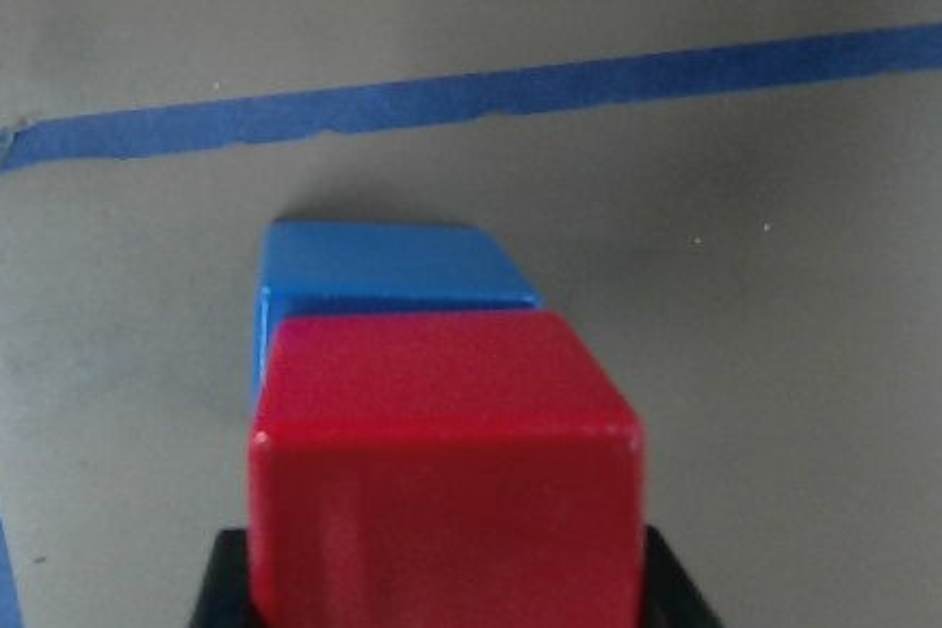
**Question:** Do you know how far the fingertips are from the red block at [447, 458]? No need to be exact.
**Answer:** 4 cm away.

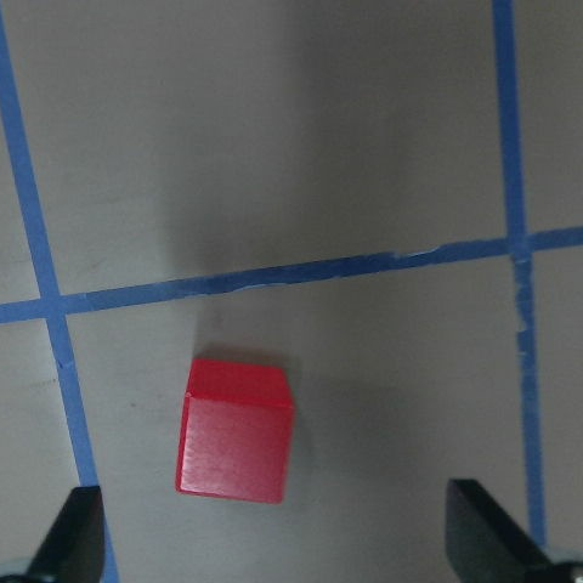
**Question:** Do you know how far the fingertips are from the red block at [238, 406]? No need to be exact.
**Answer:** 8 cm away.

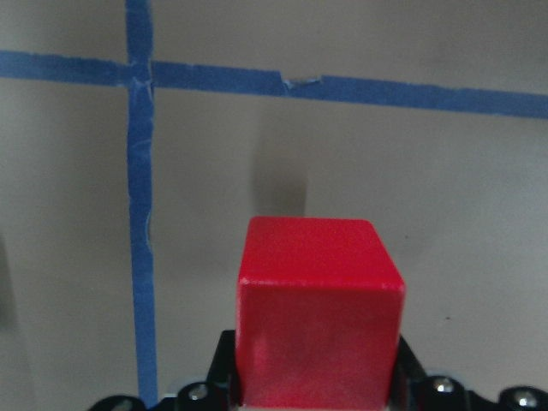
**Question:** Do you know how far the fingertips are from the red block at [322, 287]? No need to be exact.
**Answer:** 6 cm away.

